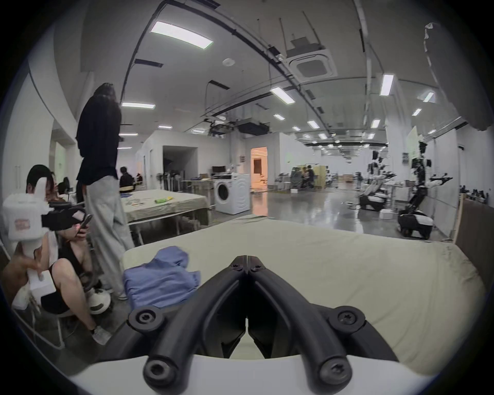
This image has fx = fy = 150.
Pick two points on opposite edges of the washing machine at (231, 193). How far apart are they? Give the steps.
Physical span ≈ 77.6 cm
Edge pixels: (214, 193), (249, 193)
Span in pixels = 249 − 214 = 35 px
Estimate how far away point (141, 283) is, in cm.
37.6
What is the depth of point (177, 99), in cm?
603.8
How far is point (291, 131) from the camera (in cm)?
779.1
